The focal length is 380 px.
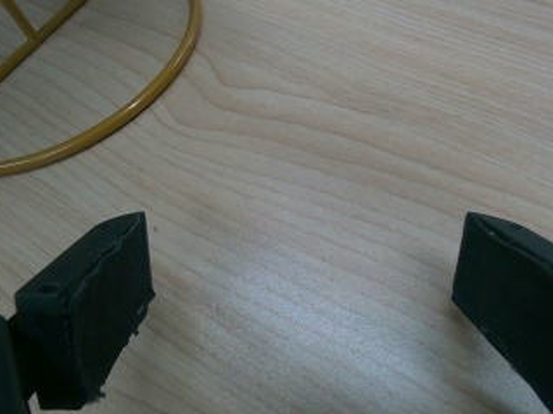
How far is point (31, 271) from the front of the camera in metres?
0.119

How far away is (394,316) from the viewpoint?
0.102 m

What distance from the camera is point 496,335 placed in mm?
78

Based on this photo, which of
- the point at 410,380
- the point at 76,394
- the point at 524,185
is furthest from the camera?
the point at 524,185

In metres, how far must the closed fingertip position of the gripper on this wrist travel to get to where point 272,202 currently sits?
0.017

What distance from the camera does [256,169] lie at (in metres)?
0.130

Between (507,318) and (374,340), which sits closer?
(507,318)

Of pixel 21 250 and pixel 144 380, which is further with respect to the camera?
pixel 21 250

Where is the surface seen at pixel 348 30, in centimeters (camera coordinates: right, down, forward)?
(3.0, -7.5, 15.9)

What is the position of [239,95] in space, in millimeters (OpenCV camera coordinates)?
(-15, -44, 147)

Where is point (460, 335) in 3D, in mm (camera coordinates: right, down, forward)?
(48, 34, 99)

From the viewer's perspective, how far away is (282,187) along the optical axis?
0.412ft

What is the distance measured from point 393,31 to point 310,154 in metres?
0.070

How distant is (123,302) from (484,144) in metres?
0.120

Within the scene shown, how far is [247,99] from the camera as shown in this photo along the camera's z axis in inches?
5.74

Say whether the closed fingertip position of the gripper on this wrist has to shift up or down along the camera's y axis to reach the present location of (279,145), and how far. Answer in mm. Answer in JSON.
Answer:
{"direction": "up", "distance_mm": 30}

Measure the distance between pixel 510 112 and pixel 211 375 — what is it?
0.130m

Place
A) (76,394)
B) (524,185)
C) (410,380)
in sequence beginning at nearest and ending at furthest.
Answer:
1. (76,394)
2. (410,380)
3. (524,185)

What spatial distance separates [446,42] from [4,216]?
7.06 inches

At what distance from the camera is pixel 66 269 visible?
66 millimetres

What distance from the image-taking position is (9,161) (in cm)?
13.6

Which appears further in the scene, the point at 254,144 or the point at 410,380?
the point at 254,144

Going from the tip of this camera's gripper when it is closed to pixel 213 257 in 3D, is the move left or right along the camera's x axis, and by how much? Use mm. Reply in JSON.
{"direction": "left", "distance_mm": 27}

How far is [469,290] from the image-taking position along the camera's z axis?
8.5 centimetres

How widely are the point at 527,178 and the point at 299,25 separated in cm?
10.8

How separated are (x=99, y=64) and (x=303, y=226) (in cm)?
12.0

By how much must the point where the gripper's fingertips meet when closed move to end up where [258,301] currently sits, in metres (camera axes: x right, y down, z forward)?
(-0.012, 0.019, -0.004)
